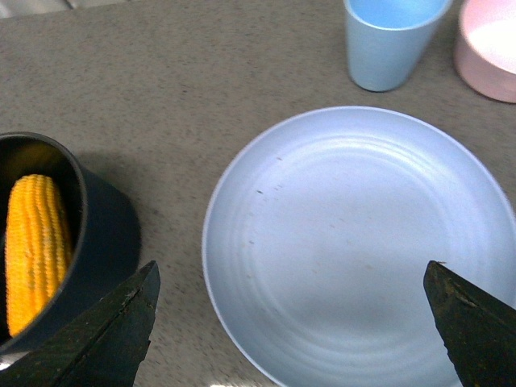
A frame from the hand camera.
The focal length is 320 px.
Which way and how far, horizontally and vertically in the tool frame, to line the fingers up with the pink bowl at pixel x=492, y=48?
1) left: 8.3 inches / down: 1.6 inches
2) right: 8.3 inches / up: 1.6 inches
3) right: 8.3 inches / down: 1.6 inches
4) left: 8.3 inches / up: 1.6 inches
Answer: 2)
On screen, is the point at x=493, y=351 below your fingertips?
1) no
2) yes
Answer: 2)
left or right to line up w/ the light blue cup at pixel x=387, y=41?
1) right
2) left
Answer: 1)
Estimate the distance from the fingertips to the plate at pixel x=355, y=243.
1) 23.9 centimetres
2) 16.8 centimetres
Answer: 2)
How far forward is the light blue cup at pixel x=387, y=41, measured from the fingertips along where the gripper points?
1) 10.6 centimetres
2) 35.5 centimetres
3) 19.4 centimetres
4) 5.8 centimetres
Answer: 3)
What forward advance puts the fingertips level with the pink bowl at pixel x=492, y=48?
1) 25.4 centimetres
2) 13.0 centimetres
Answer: 1)
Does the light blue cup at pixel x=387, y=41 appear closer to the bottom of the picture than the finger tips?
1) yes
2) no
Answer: 2)
